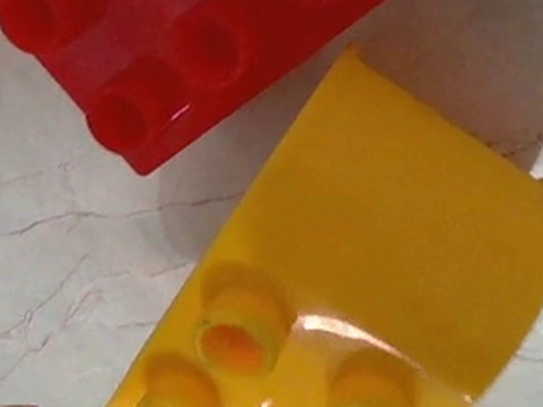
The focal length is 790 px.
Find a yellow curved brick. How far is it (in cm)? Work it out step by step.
Location: (348, 288)
Edge pixels: (225, 227), (480, 397)
Span in pixels = sqrt((480 - 225)**2 + (397 - 227)**2) = 306 px
Real span ~ 3.3 cm
Depth = focal length * real span / span in pixels = 790 * 3.3 / 306 = 8.5 cm
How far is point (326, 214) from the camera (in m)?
0.085
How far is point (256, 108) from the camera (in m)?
0.115
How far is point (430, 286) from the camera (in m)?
0.084
